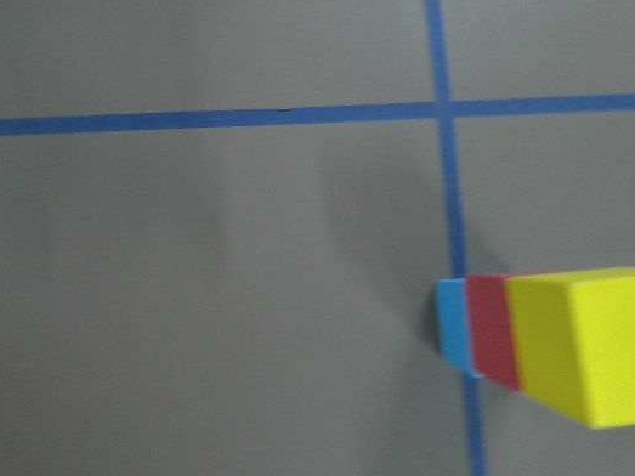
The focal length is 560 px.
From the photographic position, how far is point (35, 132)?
12.27 inches

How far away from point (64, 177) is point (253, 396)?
0.16 metres

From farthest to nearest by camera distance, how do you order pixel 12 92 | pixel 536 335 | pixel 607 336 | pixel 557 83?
1. pixel 557 83
2. pixel 12 92
3. pixel 536 335
4. pixel 607 336

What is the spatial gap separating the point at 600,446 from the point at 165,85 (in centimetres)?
32.7

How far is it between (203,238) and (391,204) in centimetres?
11.0

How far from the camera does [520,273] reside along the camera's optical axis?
1.091ft

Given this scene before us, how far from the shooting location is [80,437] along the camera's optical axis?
0.31 meters

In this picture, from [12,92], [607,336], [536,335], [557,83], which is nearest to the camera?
[607,336]

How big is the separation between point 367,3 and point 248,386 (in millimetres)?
231

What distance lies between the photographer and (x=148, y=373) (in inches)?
12.42

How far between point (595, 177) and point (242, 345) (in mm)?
228

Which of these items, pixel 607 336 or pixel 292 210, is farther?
pixel 292 210

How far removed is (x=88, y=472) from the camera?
0.31m

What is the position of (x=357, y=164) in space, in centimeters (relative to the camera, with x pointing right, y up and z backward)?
(2.3, 4.2, -32.6)

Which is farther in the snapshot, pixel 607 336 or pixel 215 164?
pixel 215 164

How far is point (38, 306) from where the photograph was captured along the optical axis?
12.26 inches

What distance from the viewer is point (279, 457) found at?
1.052ft

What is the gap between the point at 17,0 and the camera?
31.2 cm

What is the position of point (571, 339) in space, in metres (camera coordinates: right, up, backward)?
(0.094, -0.038, -0.214)

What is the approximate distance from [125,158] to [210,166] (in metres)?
0.05

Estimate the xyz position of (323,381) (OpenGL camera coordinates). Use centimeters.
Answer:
(0.3, -8.2, -32.3)

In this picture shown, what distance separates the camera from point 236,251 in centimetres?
32.0

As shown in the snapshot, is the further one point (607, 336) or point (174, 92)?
point (174, 92)
